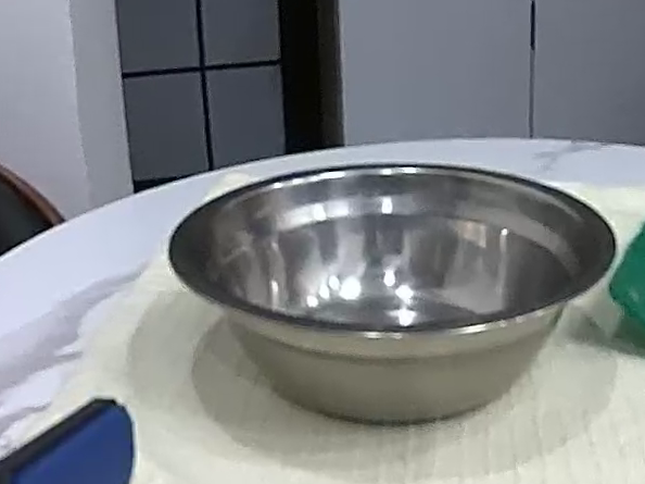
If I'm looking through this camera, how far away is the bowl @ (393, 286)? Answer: about 32.2 centimeters
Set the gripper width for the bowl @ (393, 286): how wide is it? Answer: about 11.5 centimeters
